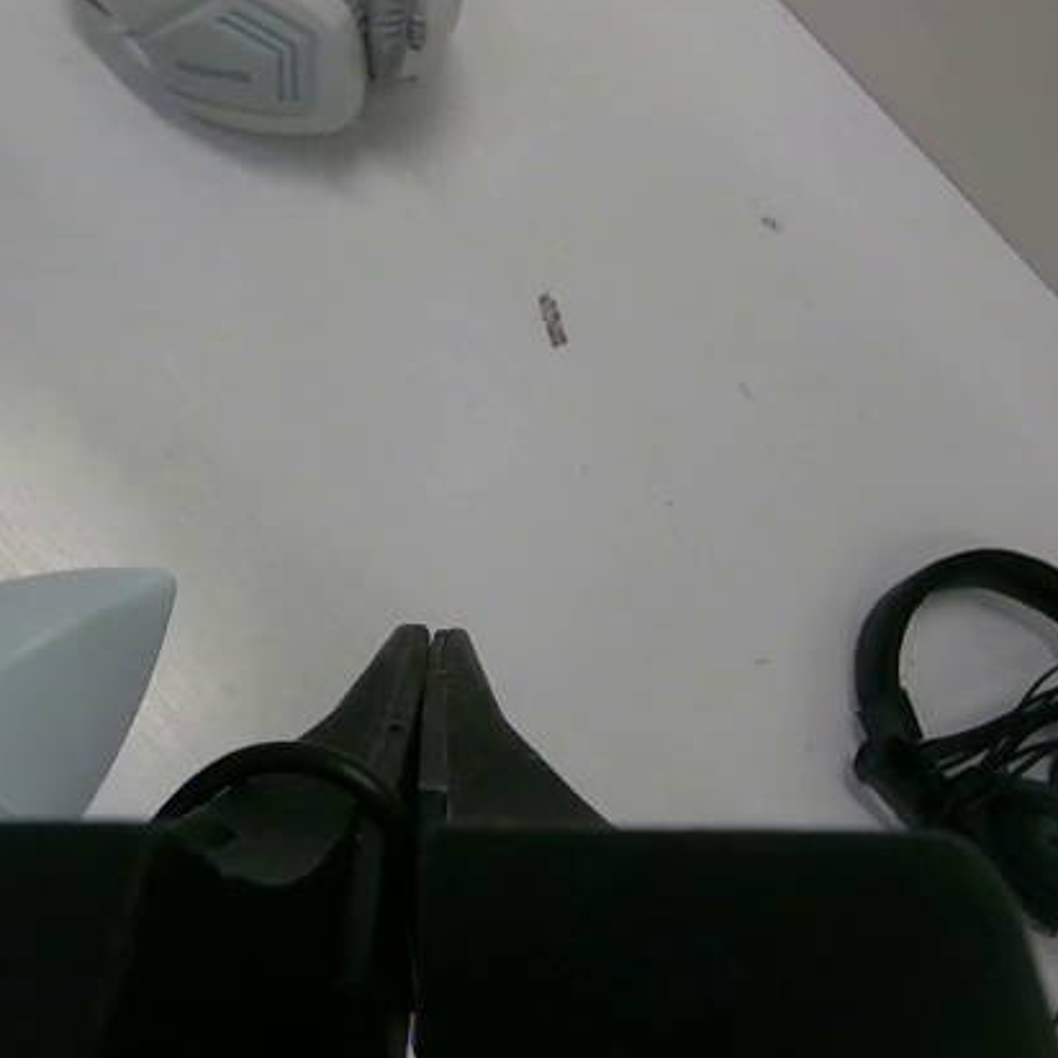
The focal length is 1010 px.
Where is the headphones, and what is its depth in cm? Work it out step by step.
Location: (273, 37)
Edge pixels: (116, 21), (455, 21)
Size in the image = 455 − 116 = 339 px
True size ≈ 16.0 cm
Depth = focal length × true size / size in the image = 1010 × 16.0 / 339 = 47.7 cm
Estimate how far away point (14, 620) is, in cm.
17.7
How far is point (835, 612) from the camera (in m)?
0.521
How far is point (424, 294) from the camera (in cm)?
51.5
